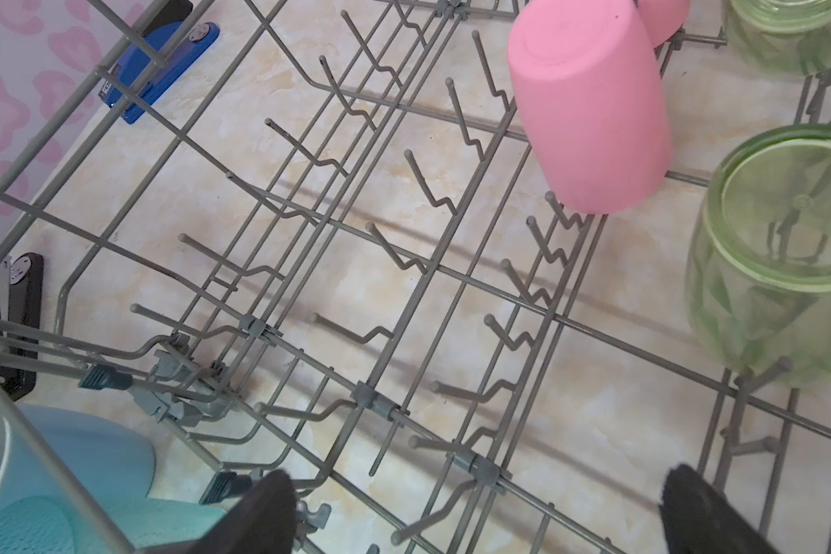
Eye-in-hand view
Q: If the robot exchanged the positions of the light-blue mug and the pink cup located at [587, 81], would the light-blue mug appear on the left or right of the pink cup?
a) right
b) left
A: a) right
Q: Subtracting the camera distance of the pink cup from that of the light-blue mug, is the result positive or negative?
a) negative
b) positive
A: b) positive
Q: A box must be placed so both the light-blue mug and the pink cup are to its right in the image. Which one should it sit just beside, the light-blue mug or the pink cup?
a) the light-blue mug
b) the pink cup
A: a) the light-blue mug
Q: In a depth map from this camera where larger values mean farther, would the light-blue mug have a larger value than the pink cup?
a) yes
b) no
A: a) yes
